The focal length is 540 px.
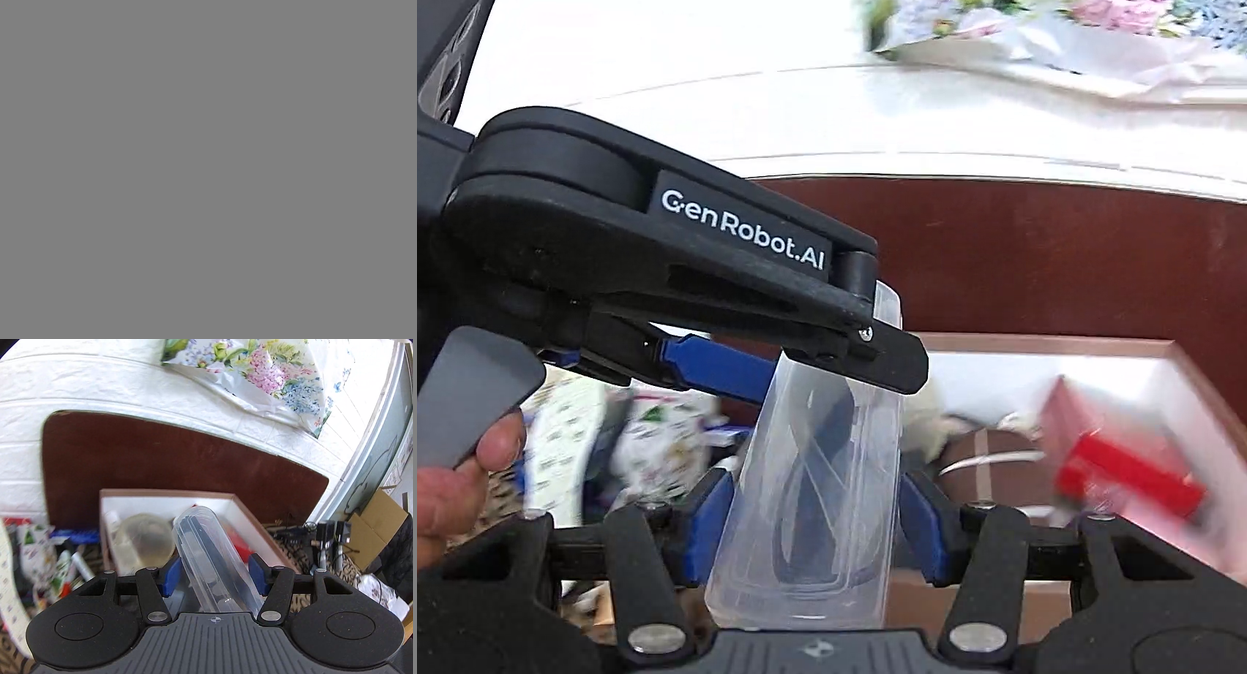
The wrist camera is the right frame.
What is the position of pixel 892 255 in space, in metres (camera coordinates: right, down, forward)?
(0.050, -0.068, 0.445)

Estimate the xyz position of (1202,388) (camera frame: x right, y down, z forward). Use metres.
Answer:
(0.271, 0.036, 0.331)

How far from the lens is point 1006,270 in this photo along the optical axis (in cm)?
42.4

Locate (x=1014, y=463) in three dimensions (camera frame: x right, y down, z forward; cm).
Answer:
(10.7, 7.3, 30.0)

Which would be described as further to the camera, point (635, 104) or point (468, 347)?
point (635, 104)

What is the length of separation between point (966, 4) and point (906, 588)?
0.368 m

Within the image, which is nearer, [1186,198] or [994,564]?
[994,564]

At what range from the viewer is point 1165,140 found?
37.3cm

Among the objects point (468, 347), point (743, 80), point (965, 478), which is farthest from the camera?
point (743, 80)

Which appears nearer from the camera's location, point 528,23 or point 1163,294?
point 1163,294

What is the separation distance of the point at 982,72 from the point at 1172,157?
0.579 feet

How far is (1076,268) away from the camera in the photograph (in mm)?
407

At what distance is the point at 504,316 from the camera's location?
10.4 centimetres

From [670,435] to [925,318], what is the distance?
235 mm

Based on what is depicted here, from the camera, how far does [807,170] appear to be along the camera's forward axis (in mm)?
457

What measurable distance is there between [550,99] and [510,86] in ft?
0.223

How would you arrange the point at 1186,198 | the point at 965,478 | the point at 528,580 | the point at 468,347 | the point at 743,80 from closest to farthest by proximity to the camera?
the point at 528,580 < the point at 468,347 < the point at 965,478 < the point at 1186,198 < the point at 743,80

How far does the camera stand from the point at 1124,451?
294mm

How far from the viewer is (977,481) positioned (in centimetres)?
29.9

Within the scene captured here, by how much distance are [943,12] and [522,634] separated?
406 millimetres

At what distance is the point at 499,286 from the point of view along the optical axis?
100mm

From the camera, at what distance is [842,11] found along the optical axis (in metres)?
0.402

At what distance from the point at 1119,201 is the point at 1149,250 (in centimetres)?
4.7
